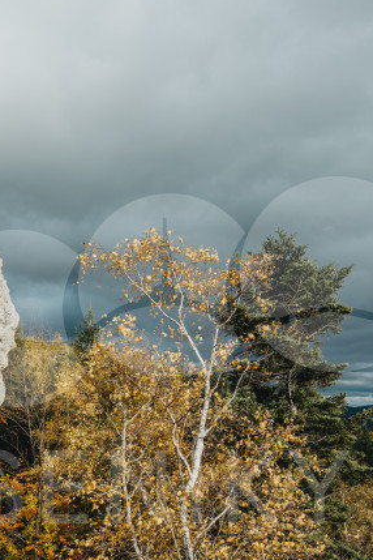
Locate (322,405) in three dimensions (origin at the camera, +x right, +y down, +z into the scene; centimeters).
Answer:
(589, 595, 2068)

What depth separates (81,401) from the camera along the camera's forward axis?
52.1ft

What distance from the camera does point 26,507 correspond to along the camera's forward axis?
1826cm

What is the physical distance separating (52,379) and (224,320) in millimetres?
16136

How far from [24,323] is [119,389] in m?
22.7

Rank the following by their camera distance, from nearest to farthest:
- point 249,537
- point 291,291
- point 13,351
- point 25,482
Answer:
1. point 249,537
2. point 25,482
3. point 291,291
4. point 13,351

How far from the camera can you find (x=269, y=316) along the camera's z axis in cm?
1996

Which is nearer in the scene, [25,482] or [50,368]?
[25,482]

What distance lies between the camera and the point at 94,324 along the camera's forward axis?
3520 cm

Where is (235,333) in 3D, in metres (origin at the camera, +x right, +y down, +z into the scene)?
(1.60, 2.18, 16.47)

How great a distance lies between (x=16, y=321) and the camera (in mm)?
19482

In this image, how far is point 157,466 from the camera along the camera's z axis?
15.0 metres

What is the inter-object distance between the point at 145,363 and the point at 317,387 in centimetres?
988

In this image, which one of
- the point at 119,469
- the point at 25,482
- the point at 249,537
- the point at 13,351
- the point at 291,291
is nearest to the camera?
the point at 249,537

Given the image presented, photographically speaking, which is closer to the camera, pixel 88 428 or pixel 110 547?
pixel 110 547

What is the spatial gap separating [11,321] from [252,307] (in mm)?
10545

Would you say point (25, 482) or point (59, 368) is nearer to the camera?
point (25, 482)

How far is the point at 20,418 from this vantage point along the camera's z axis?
23.9 meters

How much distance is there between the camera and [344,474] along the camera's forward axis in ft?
71.6

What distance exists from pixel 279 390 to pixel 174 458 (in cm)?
725

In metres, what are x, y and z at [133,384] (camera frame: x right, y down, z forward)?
(-1.87, 3.72, 14.67)

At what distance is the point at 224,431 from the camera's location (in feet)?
57.7

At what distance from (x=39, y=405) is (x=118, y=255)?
14165 millimetres
